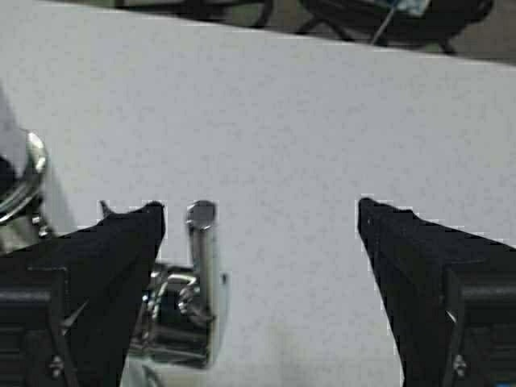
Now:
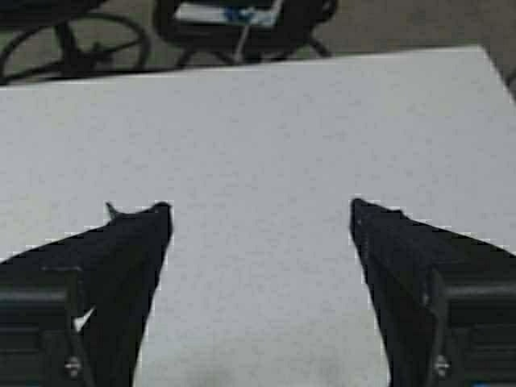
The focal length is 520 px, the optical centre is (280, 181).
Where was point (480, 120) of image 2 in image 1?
out of view
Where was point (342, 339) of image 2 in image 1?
out of view
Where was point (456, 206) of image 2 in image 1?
out of view
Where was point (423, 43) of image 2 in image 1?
out of view
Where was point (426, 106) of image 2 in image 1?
out of view
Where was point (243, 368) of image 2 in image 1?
out of view
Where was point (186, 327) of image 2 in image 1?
[318, 329]
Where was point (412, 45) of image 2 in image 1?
out of view
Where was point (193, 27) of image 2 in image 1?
out of view
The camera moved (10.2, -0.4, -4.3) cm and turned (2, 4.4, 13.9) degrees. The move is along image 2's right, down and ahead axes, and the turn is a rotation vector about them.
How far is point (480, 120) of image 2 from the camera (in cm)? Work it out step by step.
Same point in image 1: out of view, so can't triangulate
Depth ≈ 55.1 cm
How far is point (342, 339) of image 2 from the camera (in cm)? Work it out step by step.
Same point in image 1: out of view, so can't triangulate
Depth ≈ 40.9 cm
